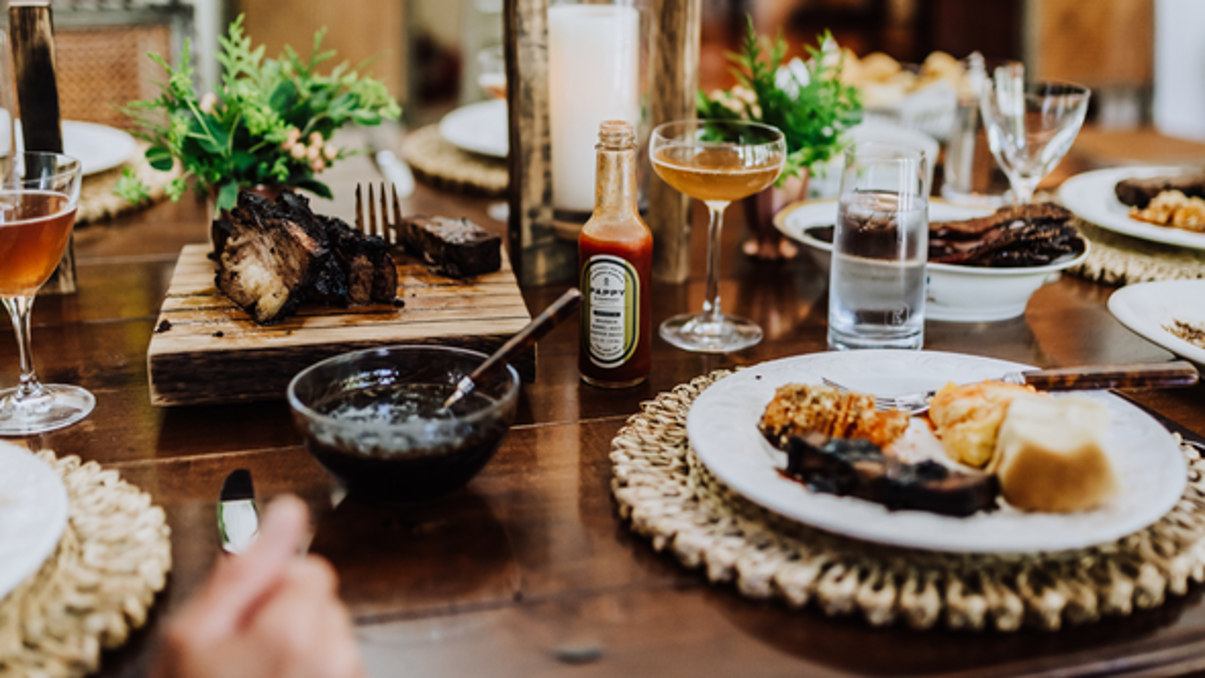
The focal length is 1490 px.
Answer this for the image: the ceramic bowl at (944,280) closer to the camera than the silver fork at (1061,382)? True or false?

False

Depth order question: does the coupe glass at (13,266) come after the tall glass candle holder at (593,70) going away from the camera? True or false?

False

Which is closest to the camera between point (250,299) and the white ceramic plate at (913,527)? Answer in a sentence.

Point (250,299) and the white ceramic plate at (913,527) differ in depth, and the closer of them is the white ceramic plate at (913,527).

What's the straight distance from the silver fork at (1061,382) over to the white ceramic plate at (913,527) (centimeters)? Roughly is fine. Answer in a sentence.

A straight line from the silver fork at (1061,382) to the white ceramic plate at (913,527) would be 18 cm long.

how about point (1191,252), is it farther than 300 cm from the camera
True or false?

False

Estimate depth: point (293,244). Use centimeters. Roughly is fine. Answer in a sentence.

The distance from the camera to point (293,244) is 98 cm.

